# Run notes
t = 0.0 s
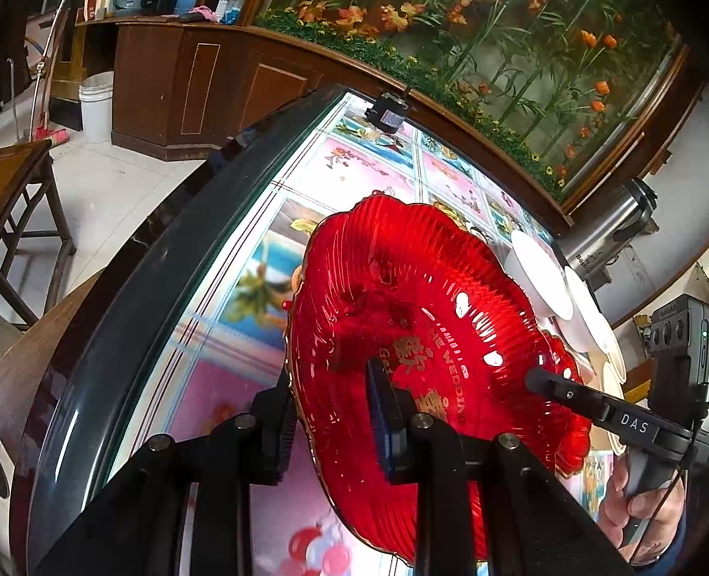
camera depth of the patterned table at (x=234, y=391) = 0.128 meters.
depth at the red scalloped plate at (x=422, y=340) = 0.186 meters.
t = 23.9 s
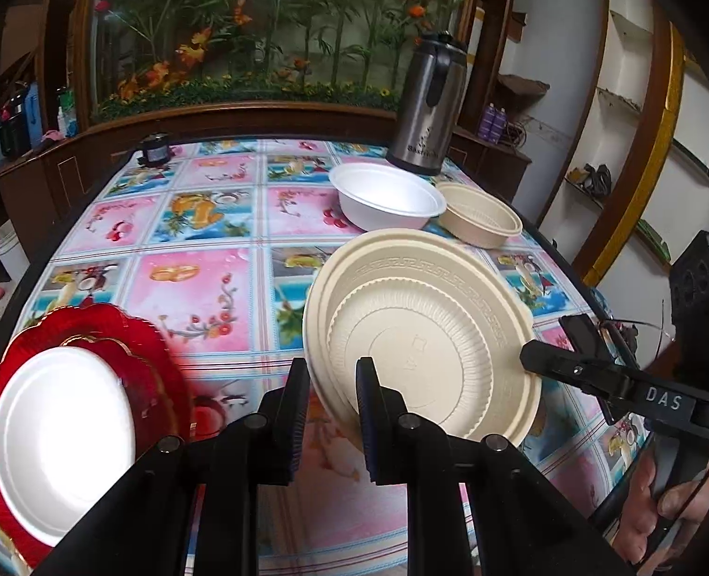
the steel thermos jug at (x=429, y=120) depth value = 0.491 meters.
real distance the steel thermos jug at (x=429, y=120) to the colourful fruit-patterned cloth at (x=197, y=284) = 0.509 meters.
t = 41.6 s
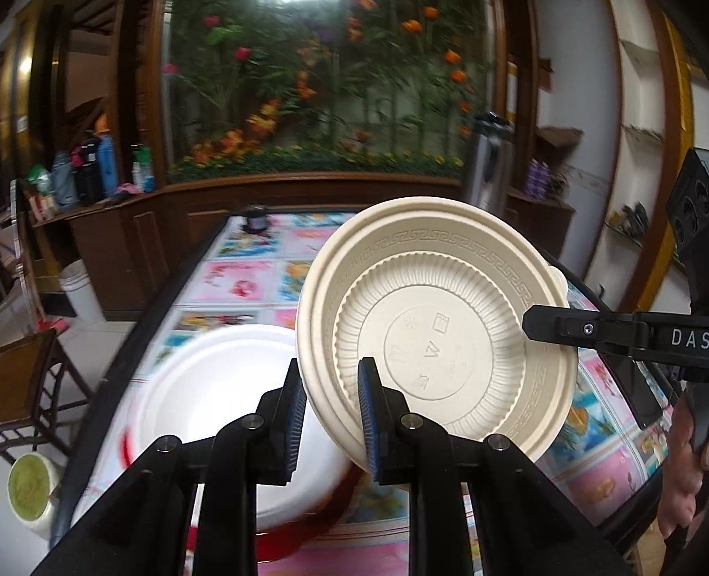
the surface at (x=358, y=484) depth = 0.197 meters.
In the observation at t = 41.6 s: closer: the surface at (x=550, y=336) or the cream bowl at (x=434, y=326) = The surface at (x=550, y=336).
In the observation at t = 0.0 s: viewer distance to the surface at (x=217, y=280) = 0.157 meters.
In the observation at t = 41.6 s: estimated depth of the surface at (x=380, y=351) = 0.149 meters.
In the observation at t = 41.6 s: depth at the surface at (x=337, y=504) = 0.173 meters.
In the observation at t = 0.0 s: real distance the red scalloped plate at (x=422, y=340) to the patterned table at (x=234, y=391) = 0.121 meters.
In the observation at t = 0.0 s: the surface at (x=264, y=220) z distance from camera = 0.200 meters.
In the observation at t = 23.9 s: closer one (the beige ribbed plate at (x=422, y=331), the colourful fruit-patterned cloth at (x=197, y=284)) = The beige ribbed plate.
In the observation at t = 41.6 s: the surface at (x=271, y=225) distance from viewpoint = 0.663 meters.
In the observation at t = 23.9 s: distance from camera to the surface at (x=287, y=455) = 0.070 meters.
